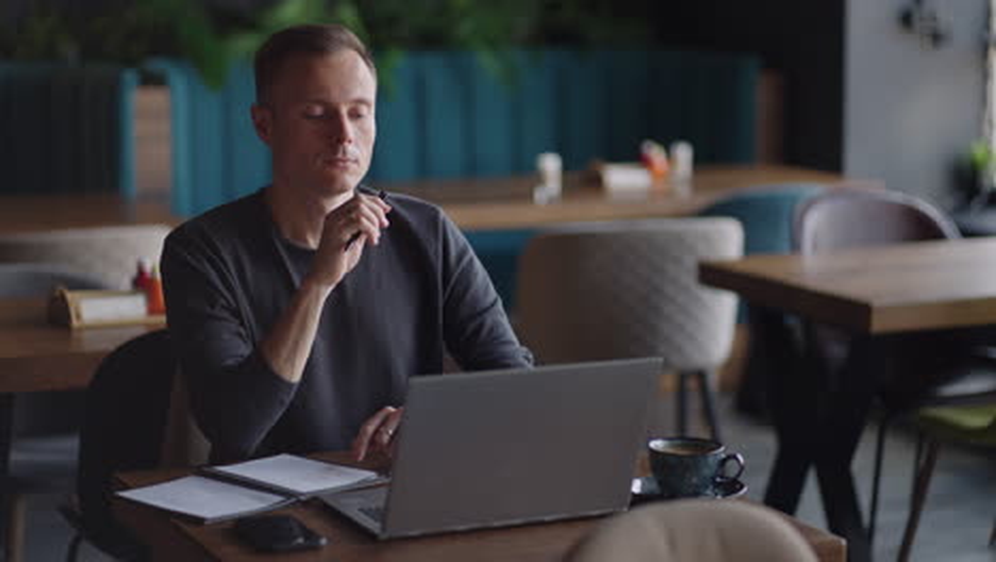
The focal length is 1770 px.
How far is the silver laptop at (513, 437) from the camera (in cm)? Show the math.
Edges: (323, 498), (638, 466)
Real size ~ 36.9 cm
Size in pixels = sqrt((638 - 323)**2 + (498 - 466)**2) = 317 px
Distance = focal length * real size / size in pixels = 1770 * 36.9 / 317 = 206.0 cm
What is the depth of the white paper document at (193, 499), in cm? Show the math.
Edges: (116, 493), (292, 501)
Real size ~ 22.1 cm
Size in pixels = sqrt((292 - 116)**2 + (501 - 493)**2) = 176 px
Distance = focal length * real size / size in pixels = 1770 * 22.1 / 176 = 222.3 cm
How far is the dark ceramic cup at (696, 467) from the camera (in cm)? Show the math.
Edges: (650, 467), (745, 467)
Real size ~ 12.0 cm
Size in pixels = 745 - 650 = 95 px
Distance = focal length * real size / size in pixels = 1770 * 12.0 / 95 = 223.6 cm
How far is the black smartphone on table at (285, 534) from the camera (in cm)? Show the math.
Edges: (236, 537), (324, 537)
Real size ~ 10.2 cm
Size in pixels = 324 - 236 = 88 px
Distance = focal length * real size / size in pixels = 1770 * 10.2 / 88 = 205.2 cm
